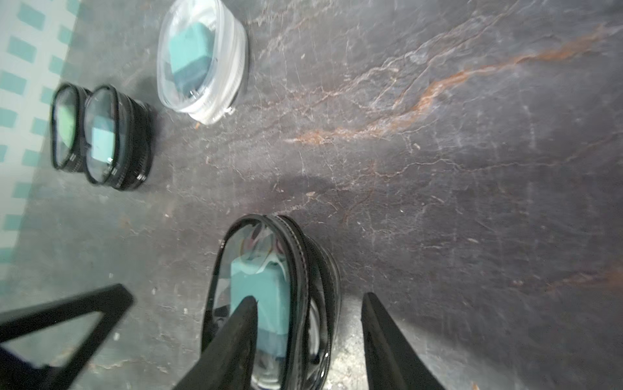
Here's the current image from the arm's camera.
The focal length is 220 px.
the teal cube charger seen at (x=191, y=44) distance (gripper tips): 21.4 centimeters
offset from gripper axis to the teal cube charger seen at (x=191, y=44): left by 10.0 centimeters and up by 10.8 centimeters
